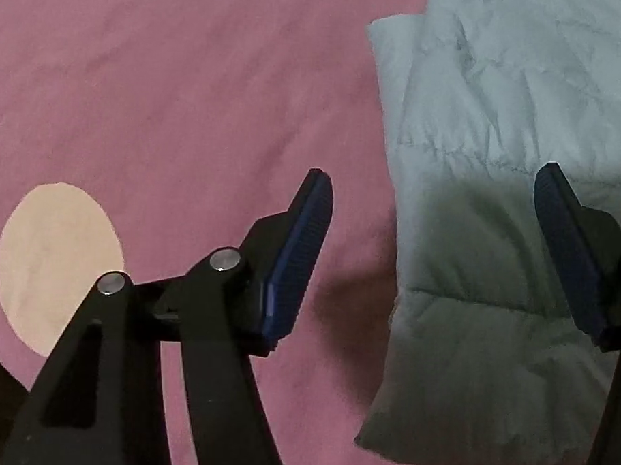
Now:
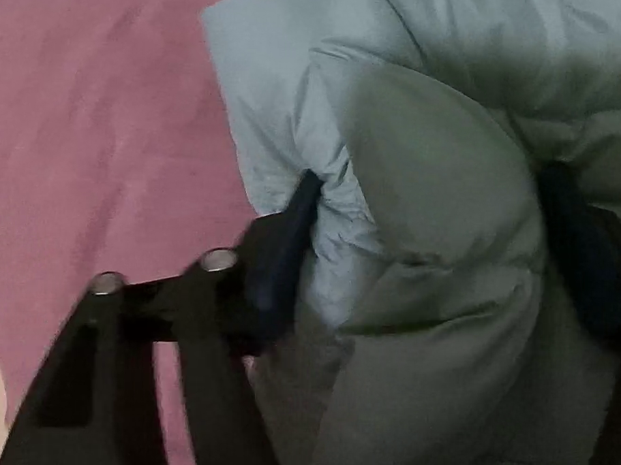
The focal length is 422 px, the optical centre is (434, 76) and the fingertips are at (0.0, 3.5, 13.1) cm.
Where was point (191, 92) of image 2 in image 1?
[350, 75]
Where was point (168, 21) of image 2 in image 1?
[328, 30]
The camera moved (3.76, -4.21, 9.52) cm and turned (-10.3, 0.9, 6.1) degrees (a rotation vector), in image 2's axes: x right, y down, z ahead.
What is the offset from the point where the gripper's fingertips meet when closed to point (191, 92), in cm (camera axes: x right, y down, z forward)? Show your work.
In image 1: (350, 75)
Lens distortion: too large to triangulate
Estimated depth ≈ 13.6 cm
Right of the camera ≈ -8.9 cm
Down from the camera ≈ 0.6 cm
Offset = (right, down, depth) - fingertips = (-8.9, 0.6, 13.6) - (0.0, 3.5, 13.1) = (-8.9, -2.9, 0.5) cm
Between the fingers? no
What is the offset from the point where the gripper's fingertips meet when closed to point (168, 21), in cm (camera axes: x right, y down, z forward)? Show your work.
In image 1: (328, 30)
Lens distortion: too large to triangulate
Estimated depth ≈ 15.1 cm
Right of the camera ≈ -11.2 cm
Down from the camera ≈ -2.3 cm
Offset = (right, down, depth) - fingertips = (-11.2, -2.3, 15.1) - (0.0, 3.5, 13.1) = (-11.2, -5.8, 2.0) cm
Between the fingers? no
